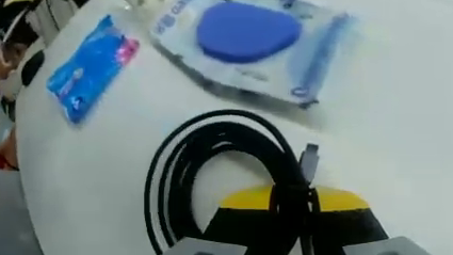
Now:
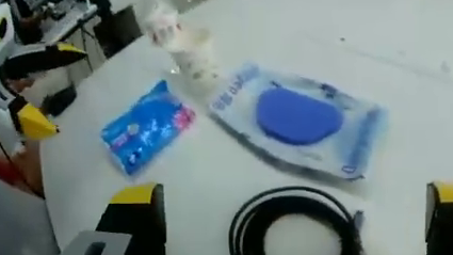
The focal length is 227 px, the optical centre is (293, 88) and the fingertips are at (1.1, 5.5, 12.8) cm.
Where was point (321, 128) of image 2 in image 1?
[270, 41]
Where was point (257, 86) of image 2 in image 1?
[203, 3]
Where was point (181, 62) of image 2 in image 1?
out of view
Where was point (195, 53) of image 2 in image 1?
out of view
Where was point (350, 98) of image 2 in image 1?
[311, 6]
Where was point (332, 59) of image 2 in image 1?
out of view
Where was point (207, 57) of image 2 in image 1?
out of view
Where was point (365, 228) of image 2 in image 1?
[319, 169]
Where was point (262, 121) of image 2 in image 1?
[202, 38]
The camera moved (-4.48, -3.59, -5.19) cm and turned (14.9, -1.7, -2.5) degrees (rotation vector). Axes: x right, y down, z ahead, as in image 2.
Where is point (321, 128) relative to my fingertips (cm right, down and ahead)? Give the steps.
Same point in image 1: (270, 41)
Lens distortion: small
With the camera's turn undone = (270, 41) rotated by (-14.9, 1.7, 2.5) degrees = (278, 100)
Parallax in x = 278 − 321 = -43 px
Pixels from centre = 278 − 293 = -15 px
Depth = (focal length × move right − pixels from centre × move ahead) ÷ parallax = (227 × (-4.48) − (-15) × (-5.19)) ÷ (-43) = (-1016.96 − 77.85) ÷ (-43) = -1094.81 ÷ (-43) = 25.5 cm
Right of the camera = (x − centre x) × depth ÷ focal length = (321 − 293) × 25.5 ÷ 227 = 3.1 cm
Down from the camera = (y − centre y) × depth ÷ focal length = (128 − 88) × 25.5 ÷ 227 = 4.5 cm
Offset = (right, down, depth) − fingertips = (3.1, 4.5, 25.5) − (1.1, 5.5, 12.8) = (2.0, -1.0, 12.7) cm
Between the fingers? no
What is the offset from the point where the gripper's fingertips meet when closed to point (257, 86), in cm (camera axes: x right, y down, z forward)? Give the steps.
Same point in image 1: (203, 3)
Lens distortion: too large to triangulate
Estimated depth ≈ 31.2 cm
Right of the camera = (x − centre x) × depth ÷ focal length = (257 − 293) × 31.2 ÷ 227 = -4.9 cm
Down from the camera = (y − centre y) × depth ÷ focal length = (86 − 88) × 31.2 ÷ 227 = -0.3 cm
Offset = (right, down, depth) − fingertips = (-4.9, -0.3, 31.2) − (1.1, 5.5, 12.8) = (-6.0, -5.8, 18.4) cm
Between the fingers? no
